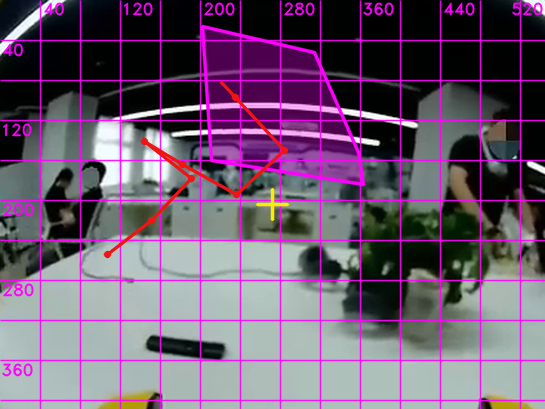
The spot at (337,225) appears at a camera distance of 9 ft.
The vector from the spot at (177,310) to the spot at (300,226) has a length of 9 ft.
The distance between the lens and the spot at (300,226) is 11 ft.
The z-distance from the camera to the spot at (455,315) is 2 ft.
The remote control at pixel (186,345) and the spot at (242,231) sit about 9 ft from each other.
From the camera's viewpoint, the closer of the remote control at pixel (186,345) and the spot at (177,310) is the remote control at pixel (186,345).
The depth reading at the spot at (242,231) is 10 ft.
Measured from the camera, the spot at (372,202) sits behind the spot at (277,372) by 10 ft.
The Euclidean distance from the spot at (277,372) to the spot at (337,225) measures 8 ft.
